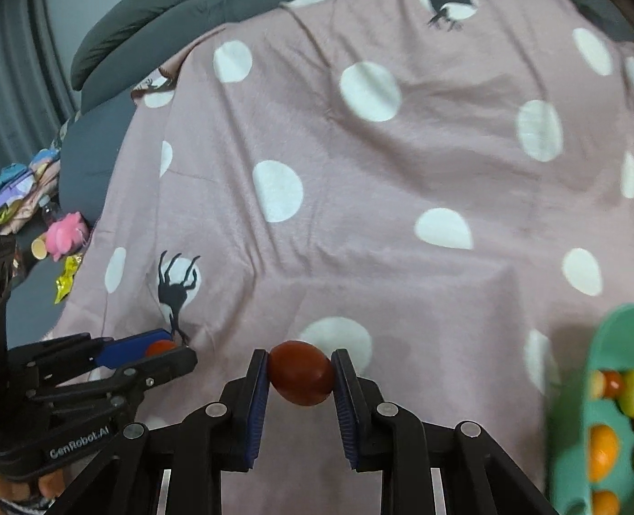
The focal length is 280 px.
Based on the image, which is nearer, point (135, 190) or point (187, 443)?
point (187, 443)

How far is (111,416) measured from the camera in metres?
0.079

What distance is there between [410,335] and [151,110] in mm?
510

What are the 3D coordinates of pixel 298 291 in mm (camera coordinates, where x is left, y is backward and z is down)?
(19, -296, 37)

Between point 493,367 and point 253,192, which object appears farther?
point 253,192

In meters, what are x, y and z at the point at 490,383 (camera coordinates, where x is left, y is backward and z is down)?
(-0.135, -0.167, 0.091)

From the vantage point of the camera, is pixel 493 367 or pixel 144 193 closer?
pixel 493 367

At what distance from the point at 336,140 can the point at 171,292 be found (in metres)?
0.247

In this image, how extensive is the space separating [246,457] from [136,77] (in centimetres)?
79.6

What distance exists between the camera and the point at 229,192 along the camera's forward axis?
1.027 feet

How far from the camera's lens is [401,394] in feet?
0.622

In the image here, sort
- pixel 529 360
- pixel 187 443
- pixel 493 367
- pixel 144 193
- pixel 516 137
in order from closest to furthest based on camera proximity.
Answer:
pixel 187 443 → pixel 529 360 → pixel 493 367 → pixel 516 137 → pixel 144 193

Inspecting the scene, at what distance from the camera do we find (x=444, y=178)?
0.931 ft

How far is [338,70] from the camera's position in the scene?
0.260 meters

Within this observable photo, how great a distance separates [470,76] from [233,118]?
0.924 feet

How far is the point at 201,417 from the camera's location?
0.067m

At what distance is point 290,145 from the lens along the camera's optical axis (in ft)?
1.019

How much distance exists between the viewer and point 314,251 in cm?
29.8

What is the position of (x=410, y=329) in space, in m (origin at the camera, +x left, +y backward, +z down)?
(-0.085, -0.234, 0.063)

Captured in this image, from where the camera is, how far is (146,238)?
0.329m

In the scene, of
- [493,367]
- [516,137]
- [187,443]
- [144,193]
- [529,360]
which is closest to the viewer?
[187,443]

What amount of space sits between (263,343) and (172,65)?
1.432 ft

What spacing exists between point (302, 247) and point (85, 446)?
0.870ft
